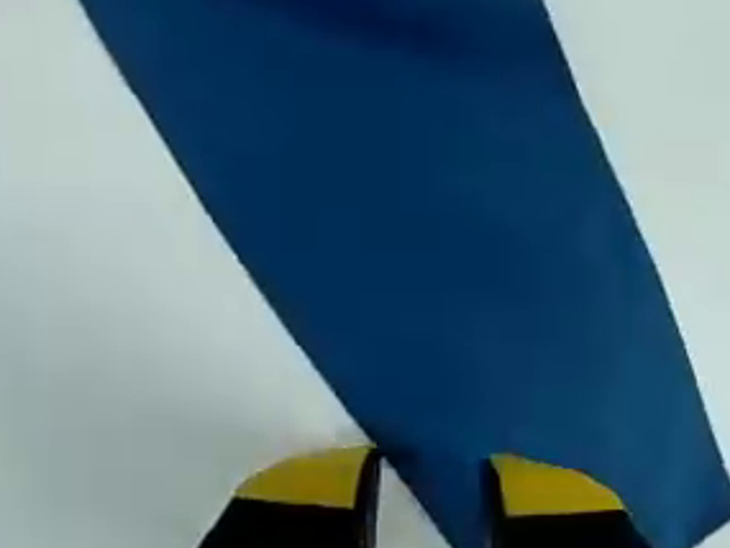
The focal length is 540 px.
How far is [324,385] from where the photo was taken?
0.459 feet

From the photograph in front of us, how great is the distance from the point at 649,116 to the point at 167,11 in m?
0.16

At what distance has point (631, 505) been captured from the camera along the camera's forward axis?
14.0cm

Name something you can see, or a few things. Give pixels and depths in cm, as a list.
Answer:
- garment (349, 83): 14.6 cm

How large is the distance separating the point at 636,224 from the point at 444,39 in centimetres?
8.1

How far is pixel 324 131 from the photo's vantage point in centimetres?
14.5

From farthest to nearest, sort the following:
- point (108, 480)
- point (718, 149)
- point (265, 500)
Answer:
point (718, 149), point (108, 480), point (265, 500)

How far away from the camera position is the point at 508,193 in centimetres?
14.7

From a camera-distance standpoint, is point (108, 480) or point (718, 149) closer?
point (108, 480)

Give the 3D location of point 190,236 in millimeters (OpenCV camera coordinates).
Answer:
(-47, -9, 141)

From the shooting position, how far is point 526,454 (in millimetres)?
141

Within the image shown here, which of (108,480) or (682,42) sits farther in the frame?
(682,42)

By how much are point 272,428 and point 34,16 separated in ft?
0.51

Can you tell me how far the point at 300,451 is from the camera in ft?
0.45

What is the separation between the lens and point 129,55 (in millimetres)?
144

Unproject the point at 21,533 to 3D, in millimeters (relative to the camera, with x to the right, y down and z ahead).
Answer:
(-107, 84, 129)

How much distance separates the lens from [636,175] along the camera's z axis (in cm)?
15.1

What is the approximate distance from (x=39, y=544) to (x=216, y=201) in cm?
12.2
